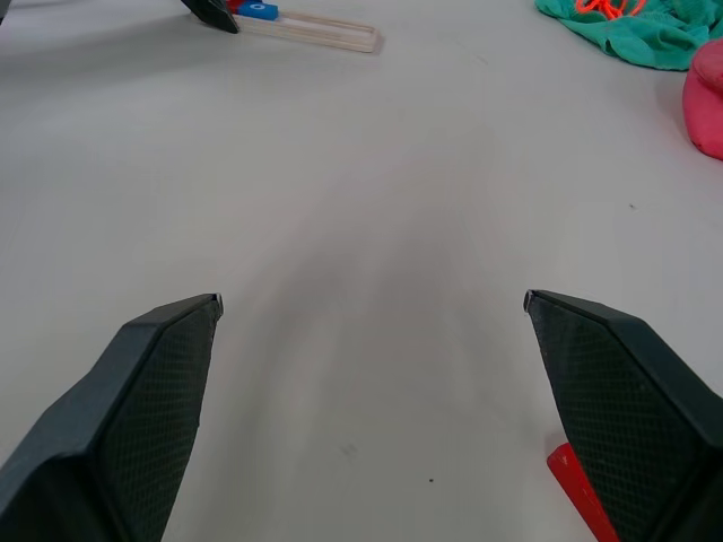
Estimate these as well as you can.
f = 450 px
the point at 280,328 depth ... 6.3 in
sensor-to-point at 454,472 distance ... 5.2 in
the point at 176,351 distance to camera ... 3.0 in
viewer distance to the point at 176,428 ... 2.9 in
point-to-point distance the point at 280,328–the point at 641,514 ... 4.7 in
